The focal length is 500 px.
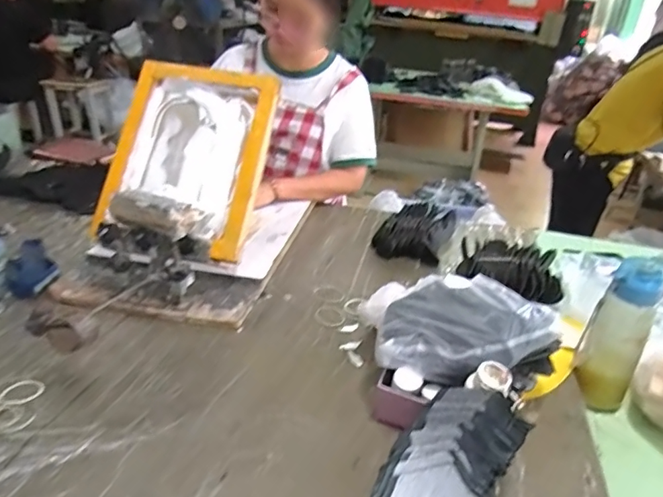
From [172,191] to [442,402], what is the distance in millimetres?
636

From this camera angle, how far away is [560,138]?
177.9 centimetres

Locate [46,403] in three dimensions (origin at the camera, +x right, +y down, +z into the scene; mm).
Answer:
(-373, 205, 692)

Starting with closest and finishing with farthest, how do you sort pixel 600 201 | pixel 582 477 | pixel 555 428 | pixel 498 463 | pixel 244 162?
pixel 498 463, pixel 582 477, pixel 555 428, pixel 244 162, pixel 600 201

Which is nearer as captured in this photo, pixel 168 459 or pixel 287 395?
pixel 168 459

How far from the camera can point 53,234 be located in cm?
114.0

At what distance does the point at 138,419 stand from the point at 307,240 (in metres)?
0.565

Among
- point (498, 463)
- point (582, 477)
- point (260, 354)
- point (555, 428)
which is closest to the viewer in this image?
point (498, 463)

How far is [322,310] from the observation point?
0.904 meters

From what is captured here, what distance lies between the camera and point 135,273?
2.952 ft

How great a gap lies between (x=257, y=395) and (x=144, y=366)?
18.6 centimetres

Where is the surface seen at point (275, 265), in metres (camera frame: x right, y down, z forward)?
(-0.112, 0.035, 1.034)

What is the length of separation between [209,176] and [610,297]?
2.330ft

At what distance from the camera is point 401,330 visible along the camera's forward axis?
2.188 feet

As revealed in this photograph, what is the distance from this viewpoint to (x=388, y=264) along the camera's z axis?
3.549 feet

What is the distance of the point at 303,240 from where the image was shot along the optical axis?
1.139 m

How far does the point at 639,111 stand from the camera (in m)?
1.569

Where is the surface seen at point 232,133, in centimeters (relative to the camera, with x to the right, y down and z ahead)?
(-18.7, -21.9, 97.8)

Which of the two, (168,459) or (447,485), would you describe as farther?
(168,459)

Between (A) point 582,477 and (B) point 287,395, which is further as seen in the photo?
(B) point 287,395

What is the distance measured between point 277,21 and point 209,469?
0.919 m

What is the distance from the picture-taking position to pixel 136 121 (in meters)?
0.969

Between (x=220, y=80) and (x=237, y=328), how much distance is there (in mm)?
482
